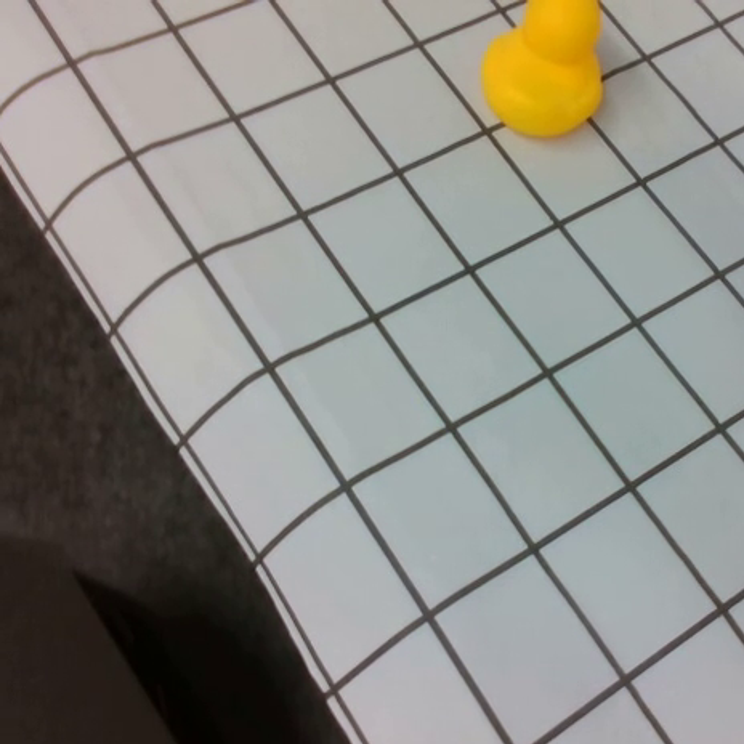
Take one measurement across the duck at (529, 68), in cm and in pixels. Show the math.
True size ≈ 4.5 cm
Endpoints: (481, 68), (600, 68)
Apparent size = 600 - 481 = 119 px
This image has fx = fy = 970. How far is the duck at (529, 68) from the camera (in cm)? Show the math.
Distance = focal length · true size / apparent size = 970 · 4.5 / 119 = 36.7 cm
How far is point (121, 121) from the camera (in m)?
0.352
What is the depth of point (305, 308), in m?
0.331
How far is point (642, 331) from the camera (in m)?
0.345
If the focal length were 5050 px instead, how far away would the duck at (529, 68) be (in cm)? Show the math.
Distance = focal length · true size / apparent size = 5050 · 4.5 / 119 = 191.0 cm
